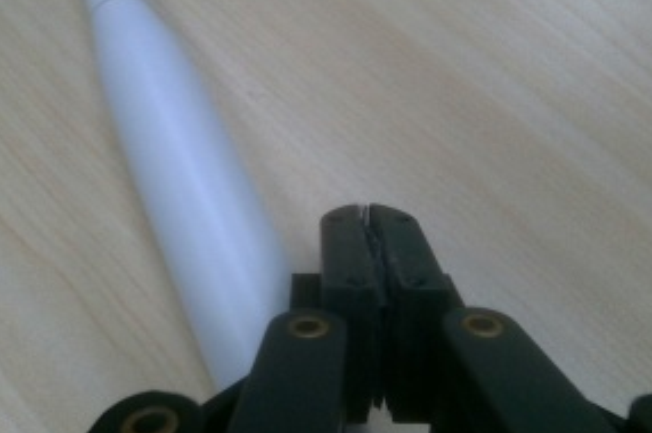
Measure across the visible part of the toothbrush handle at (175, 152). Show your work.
Real size ~ 2.5 cm
Opposite edges: (131, 170), (225, 133)
Apparent size = sqrt((225 - 131)**2 + (170 - 133)**2) = 101 px
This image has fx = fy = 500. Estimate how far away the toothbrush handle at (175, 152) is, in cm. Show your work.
Distance = focal length * real size / apparent size = 500 * 2.5 / 101 = 12.4 cm
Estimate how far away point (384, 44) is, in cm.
15.2
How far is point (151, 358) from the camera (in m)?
0.118
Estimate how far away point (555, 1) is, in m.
0.162
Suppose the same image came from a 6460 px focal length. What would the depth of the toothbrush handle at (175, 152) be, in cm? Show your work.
Distance = focal length * real size / apparent size = 6460 * 2.5 / 101 = 159.9 cm
